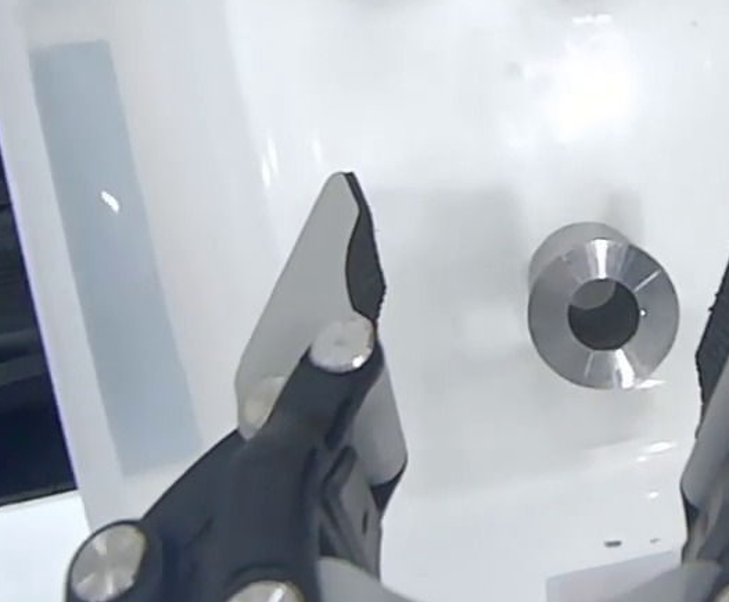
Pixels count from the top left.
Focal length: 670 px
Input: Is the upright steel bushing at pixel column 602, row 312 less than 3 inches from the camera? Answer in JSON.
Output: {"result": false}
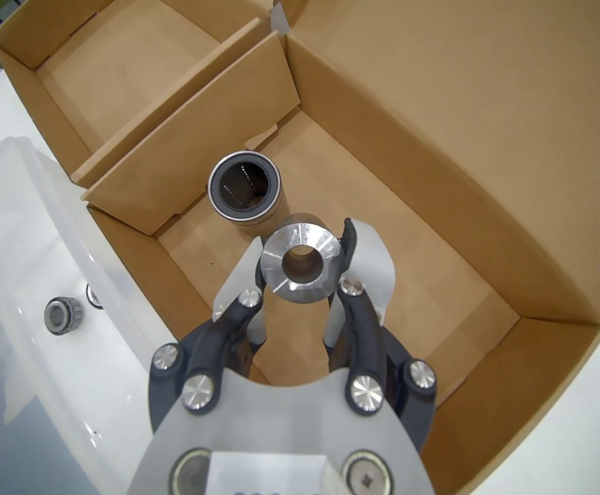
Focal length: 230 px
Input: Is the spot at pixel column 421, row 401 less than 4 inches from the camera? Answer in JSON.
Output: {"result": true}
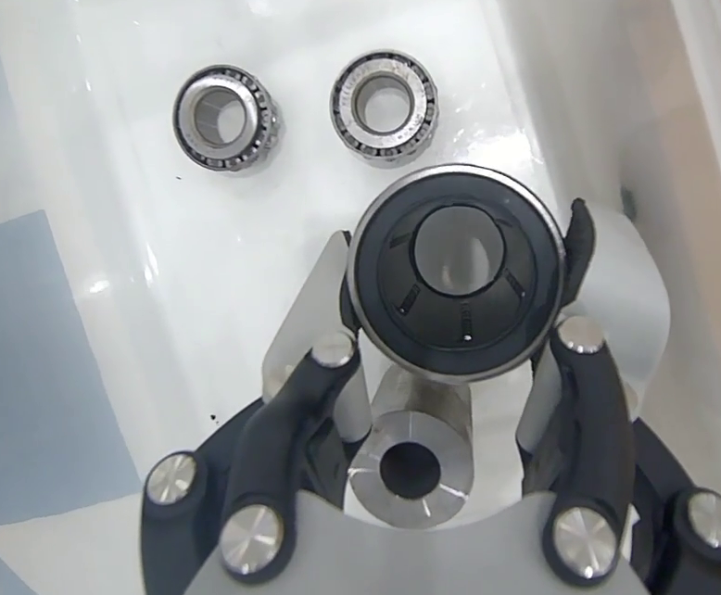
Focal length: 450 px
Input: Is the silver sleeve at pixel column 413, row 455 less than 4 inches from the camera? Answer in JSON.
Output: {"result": false}
